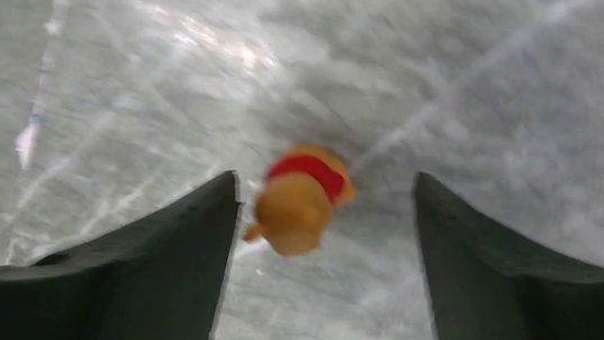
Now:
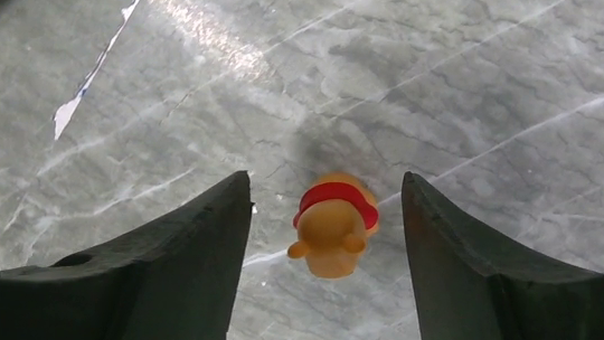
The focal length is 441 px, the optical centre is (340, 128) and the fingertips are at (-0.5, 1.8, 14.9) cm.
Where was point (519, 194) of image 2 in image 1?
[496, 129]
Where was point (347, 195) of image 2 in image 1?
[305, 166]
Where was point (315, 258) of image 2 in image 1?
[276, 237]
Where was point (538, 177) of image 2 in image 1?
[512, 106]
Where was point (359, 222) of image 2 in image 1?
[317, 190]
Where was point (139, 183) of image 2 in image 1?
[113, 196]
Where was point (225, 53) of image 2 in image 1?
[157, 46]
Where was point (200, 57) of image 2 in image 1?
[135, 56]
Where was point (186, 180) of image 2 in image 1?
[155, 183]
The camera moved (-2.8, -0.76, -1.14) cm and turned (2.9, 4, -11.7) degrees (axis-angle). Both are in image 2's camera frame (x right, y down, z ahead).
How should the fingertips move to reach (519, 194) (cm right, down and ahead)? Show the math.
Same point in image 1: (496, 129)
Lens distortion: small
Without the rotation = (496, 129) rotated by (-2.9, -4, 11.7) degrees = (457, 179)
Parallax in x = 457 - 519 = -62 px
Pixels from centre = 457 - 340 = 117 px
Depth = (focal length * move right - pixels from centre * move ahead) / parallax = (441 * (-2.8) - 117 * (-1.14)) / (-62) = (-1234.8 - (-133.38)) / (-62) = -1101.42 / (-62) = 17.8 cm
Right of the camera = (x - centre x) * depth / focal length = (519 - 340) * 17.8 / 441 = 7.2 cm
Down from the camera = (y - centre y) * depth / focal length = (194 - 128) * 17.8 / 441 = 2.7 cm
From the fingertips = (right, down, depth) - fingertips = (7.2, 2.7, 17.8) - (-0.5, 1.8, 14.9) = (7.7, 0.9, 2.9) cm
Between the fingers? no
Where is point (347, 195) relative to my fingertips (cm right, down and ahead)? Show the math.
Same point in image 1: (305, 166)
Lens distortion: small
Without the rotation = (305, 166) rotated by (-2.9, -4, 11.7) degrees = (264, 178)
Parallax in x = 264 - 347 = -83 px
Pixels from centre = 264 - 340 = -76 px
Depth = (focal length * move right - pixels from centre * move ahead) / parallax = (441 * (-2.8) - (-76) * (-1.14)) / (-83) = (-1234.8 - 86.64) / (-83) = -1321.44 / (-83) = 15.9 cm
Right of the camera = (x - centre x) * depth / focal length = (347 - 340) * 15.9 / 441 = 0.3 cm
Down from the camera = (y - centre y) * depth / focal length = (195 - 128) * 15.9 / 441 = 2.4 cm
From the fingertips = (right, down, depth) - fingertips = (0.3, 2.4, 15.9) - (-0.5, 1.8, 14.9) = (0.8, 0.6, 1.0) cm
Between the fingers? maybe
